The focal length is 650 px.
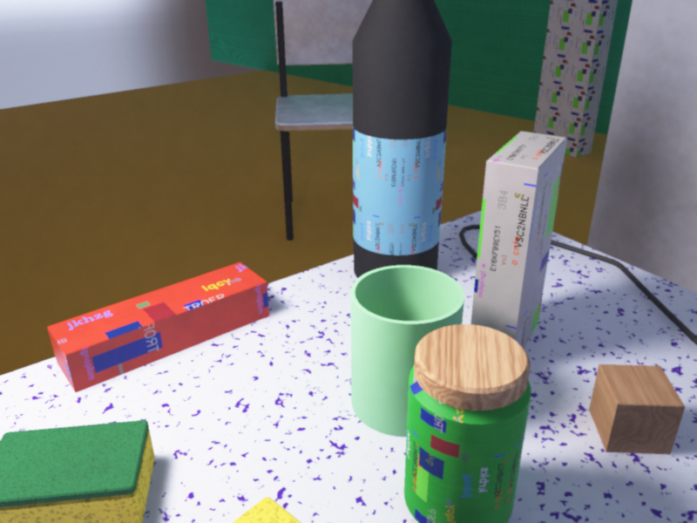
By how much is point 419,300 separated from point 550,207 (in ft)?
0.426

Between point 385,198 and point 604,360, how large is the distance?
236 mm

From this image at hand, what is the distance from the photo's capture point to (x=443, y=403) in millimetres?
344

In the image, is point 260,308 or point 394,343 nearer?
point 394,343

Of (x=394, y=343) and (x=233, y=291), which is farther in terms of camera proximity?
(x=233, y=291)

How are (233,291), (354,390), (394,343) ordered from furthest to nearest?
(233,291) → (354,390) → (394,343)

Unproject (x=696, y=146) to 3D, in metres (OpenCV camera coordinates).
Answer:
(0.454, -0.150, 0.842)

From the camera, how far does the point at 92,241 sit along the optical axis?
250.7cm

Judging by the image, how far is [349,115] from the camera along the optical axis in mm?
2367

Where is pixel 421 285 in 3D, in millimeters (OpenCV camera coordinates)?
(55, 18, 489)

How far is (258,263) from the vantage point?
2333mm

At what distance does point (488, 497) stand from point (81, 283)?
210.2 cm

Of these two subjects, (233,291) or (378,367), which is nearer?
(378,367)

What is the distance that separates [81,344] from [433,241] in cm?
33.2

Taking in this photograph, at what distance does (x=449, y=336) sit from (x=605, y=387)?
0.151 m

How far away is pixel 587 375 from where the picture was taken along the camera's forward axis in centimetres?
52.4

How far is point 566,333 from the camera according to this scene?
0.576m

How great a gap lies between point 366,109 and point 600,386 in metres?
0.299

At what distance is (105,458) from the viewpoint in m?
0.402

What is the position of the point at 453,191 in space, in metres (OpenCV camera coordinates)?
(0.476, -0.318, 2.930)

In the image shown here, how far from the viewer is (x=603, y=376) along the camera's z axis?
456mm

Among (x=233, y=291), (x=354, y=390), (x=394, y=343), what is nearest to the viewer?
(x=394, y=343)

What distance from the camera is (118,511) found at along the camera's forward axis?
0.388 m
